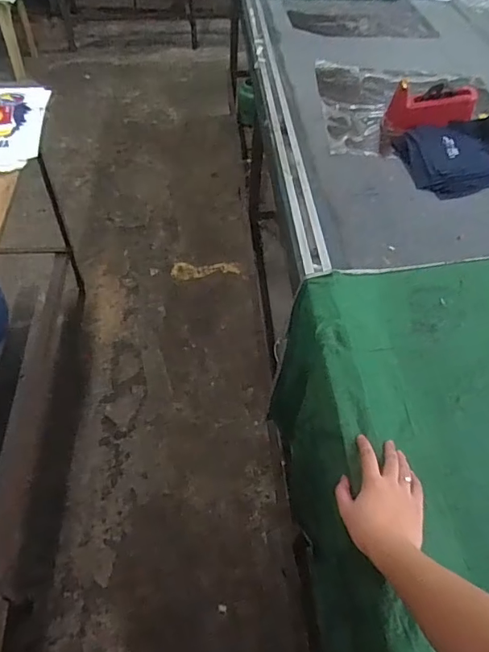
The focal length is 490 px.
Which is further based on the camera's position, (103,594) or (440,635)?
(103,594)

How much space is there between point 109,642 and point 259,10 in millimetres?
1905

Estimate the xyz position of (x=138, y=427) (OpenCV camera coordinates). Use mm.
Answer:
(-345, 328, 1579)

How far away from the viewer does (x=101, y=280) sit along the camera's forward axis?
207.1 cm

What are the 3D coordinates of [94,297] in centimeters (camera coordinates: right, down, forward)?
(-60.4, -11.4, 198.0)

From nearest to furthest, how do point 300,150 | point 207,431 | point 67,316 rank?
1. point 300,150
2. point 207,431
3. point 67,316

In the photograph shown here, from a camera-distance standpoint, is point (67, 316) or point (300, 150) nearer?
point (300, 150)

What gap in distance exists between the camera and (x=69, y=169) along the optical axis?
2.461 meters

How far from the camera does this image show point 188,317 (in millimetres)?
1923

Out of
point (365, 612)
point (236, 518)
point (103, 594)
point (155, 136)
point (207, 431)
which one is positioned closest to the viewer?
point (365, 612)

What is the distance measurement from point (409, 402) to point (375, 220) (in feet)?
1.436

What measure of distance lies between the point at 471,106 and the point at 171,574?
1408mm

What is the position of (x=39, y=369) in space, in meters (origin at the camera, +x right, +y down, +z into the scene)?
(-0.708, 0.152, 1.685)

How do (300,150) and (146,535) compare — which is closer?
(300,150)

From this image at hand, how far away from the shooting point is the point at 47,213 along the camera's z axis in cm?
203.3

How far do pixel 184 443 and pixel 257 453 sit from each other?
9.29 inches

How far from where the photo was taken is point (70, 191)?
227.4cm

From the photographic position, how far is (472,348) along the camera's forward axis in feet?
2.603

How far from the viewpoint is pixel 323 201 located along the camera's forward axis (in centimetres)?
102.7

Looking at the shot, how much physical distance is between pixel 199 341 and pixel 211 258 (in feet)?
1.496

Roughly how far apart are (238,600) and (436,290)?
3.199 feet

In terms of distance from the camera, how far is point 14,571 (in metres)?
1.300

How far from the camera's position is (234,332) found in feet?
6.146
